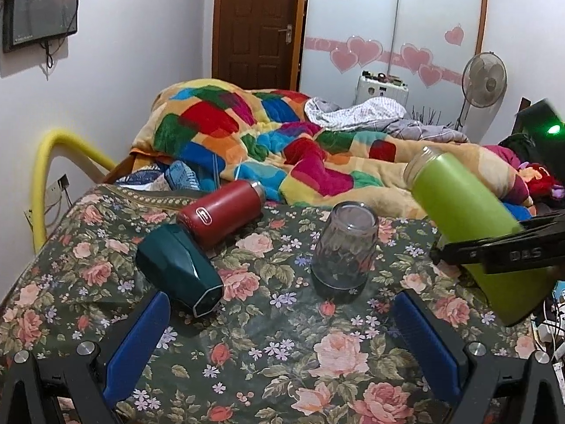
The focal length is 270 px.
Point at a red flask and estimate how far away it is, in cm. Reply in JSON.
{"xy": [221, 220], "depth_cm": 32.8}
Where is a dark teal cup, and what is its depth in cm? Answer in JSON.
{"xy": [180, 275], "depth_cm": 24.1}
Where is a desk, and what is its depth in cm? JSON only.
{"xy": [325, 353], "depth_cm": 24.1}
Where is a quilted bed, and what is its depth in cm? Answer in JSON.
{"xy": [281, 143], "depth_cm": 82.0}
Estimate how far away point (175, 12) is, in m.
1.629
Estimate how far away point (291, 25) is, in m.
2.156
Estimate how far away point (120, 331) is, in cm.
7.6
